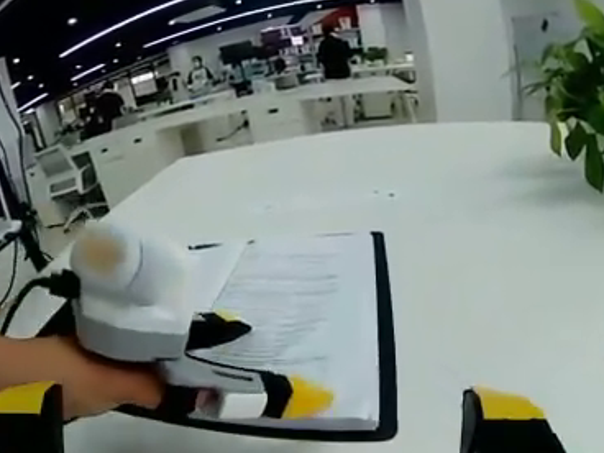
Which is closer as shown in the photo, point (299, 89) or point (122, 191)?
point (122, 191)

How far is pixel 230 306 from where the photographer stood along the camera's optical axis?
1.256 ft

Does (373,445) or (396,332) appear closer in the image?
(373,445)

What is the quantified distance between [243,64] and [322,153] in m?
4.985

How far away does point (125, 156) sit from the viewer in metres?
2.554

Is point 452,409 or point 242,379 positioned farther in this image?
point 452,409

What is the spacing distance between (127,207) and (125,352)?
0.783 metres

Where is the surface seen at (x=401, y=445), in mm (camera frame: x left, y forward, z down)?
(-80, 214, 160)

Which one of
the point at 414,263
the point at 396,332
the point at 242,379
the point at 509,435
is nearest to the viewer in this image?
the point at 509,435

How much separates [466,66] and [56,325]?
294.0cm

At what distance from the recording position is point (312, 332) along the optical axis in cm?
32.4

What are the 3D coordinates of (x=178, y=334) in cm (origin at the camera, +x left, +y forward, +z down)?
(6.8, 17.6, 5.9)

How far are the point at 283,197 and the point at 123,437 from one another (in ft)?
1.704

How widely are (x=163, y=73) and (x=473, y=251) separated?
6361 millimetres

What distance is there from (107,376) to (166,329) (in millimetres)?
47

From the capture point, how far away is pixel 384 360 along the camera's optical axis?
11.48 inches

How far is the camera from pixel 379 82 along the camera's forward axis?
2.678 metres

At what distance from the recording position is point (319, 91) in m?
2.705

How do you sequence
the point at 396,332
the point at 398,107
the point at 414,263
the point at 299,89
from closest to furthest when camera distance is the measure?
1. the point at 396,332
2. the point at 414,263
3. the point at 299,89
4. the point at 398,107

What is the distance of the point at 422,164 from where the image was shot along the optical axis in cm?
73.8

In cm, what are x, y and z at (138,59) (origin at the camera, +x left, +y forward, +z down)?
(283.5, 525.3, -308.4)

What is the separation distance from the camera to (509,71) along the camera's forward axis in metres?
2.297

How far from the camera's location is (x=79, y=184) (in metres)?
2.735
